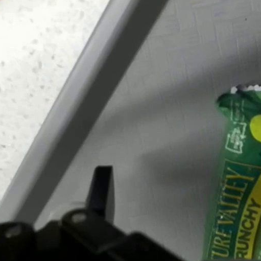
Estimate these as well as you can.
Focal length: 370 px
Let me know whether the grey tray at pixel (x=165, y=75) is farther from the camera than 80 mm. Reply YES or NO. YES
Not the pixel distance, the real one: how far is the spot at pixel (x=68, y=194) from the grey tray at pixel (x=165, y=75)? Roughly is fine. 87 mm
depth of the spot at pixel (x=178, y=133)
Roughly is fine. 188 mm
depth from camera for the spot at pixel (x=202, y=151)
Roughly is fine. 188 mm
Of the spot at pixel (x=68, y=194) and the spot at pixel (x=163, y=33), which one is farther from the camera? the spot at pixel (x=68, y=194)
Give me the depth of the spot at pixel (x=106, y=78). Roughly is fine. 180 mm
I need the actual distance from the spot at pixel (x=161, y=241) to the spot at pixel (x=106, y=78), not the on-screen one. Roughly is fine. 95 mm
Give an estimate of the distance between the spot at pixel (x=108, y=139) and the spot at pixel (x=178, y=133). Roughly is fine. 38 mm
